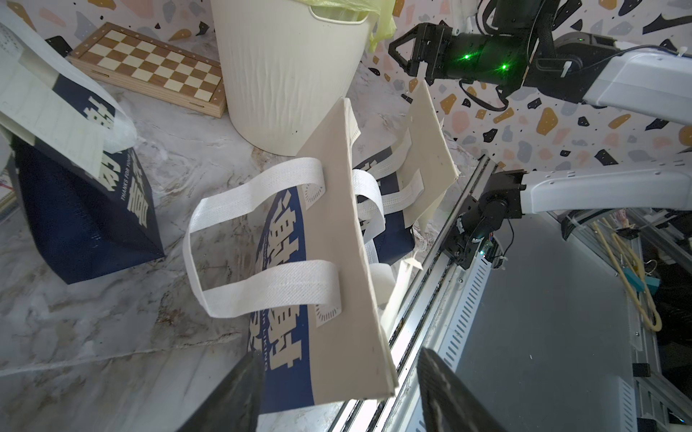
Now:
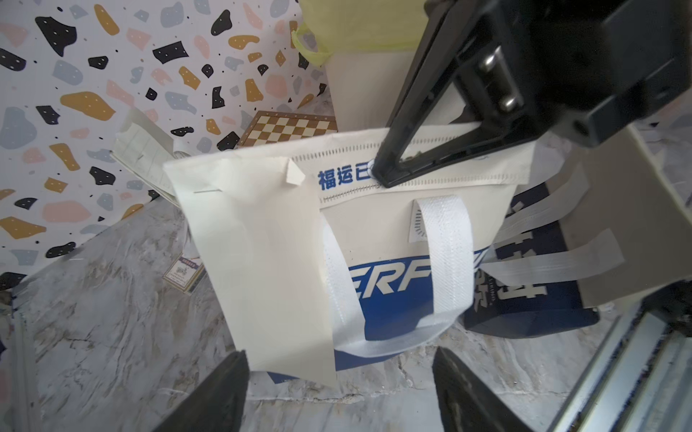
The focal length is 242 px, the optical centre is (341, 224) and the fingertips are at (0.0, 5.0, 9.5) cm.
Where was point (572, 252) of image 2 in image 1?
[401, 193]
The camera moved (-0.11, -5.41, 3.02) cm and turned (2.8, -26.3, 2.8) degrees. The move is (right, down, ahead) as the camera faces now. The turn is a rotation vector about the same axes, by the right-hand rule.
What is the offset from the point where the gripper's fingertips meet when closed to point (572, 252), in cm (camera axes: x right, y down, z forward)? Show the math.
Same point in image 1: (401, 193)
Lens distortion: small
Corrected for the turn = (401, 193) rotated by (-2.8, 26.3, -2.8) degrees = (543, 192)
Disparity in y = 192 - 252 = -60 px
Pixels from centre = 192 - 224 = -32 px
Depth = (focal length × move down - pixels from centre × move ahead) / disparity = (242 × (-5.41) - (-32) × 3.02) / (-60) = (-1309.22 - (-96.64)) / (-60) = -1212.58 / (-60) = 20.2 cm
Right of the camera = (x - centre x) × depth / focal length = (572 - 341) × 20.2 / 242 = 19.3 cm
Down from the camera = (y - centre y) × depth / focal length = (252 - 224) × 20.2 / 242 = 2.3 cm
Offset = (right, down, depth) - fingertips = (19.3, 2.3, 20.2) - (0.0, 5.0, 9.5) = (19.3, -2.7, 10.7) cm
Between the fingers? no
